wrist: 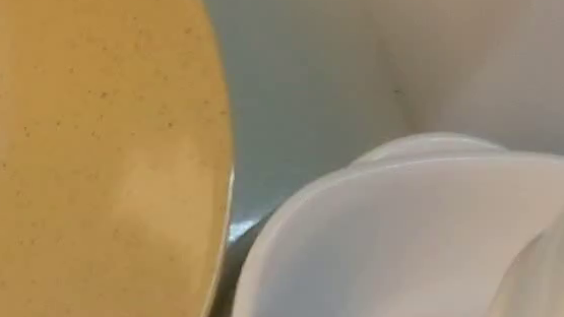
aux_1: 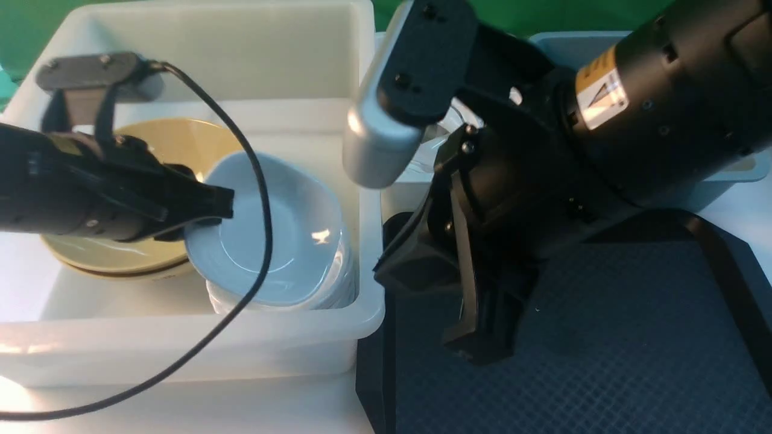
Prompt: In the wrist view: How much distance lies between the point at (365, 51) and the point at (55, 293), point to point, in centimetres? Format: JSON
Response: {"result_cm": 17.4}

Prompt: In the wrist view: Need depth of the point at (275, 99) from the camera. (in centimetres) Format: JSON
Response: {"result_cm": 33.1}

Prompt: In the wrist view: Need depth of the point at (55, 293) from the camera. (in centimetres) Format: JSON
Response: {"result_cm": 21.1}

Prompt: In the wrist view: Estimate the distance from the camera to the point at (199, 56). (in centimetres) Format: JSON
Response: {"result_cm": 21.4}

